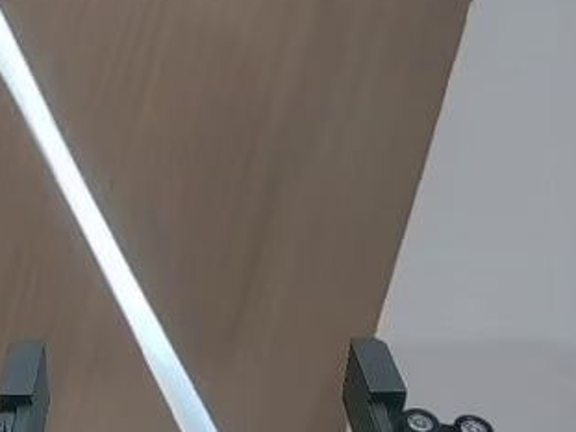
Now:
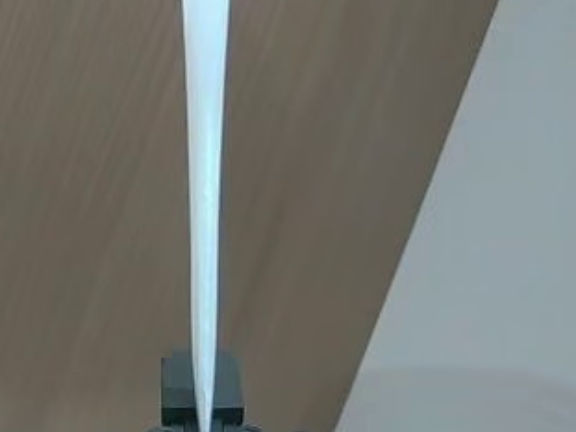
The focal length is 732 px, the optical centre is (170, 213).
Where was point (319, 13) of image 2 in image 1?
out of view
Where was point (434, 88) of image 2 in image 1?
[431, 3]
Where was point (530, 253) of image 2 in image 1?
[554, 141]
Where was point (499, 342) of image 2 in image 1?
[539, 232]
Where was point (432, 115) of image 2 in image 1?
[436, 30]
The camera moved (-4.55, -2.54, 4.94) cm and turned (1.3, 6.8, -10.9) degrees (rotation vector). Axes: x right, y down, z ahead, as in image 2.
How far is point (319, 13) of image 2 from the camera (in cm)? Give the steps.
Same point in image 1: out of view, so can't triangulate
Depth by eye: about 46.7 cm
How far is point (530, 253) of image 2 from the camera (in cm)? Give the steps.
Same point in image 1: (554, 141)
Lens distortion: small
Corrected for the turn = (554, 141) rotated by (-1.3, -6.8, 10.9) degrees = (454, 223)
Parallax in x = 454 - 530 = -76 px
Pixels from centre = 454 - 170 = 284 px
Depth = (focal length * move right - pixels from centre * move ahead) / parallax = (732 * (-4.55) - 284 * 4.94) / (-76) = (-3330.6 - 1402.96) / (-76) = -4733.56 / (-76) = 62.3 cm
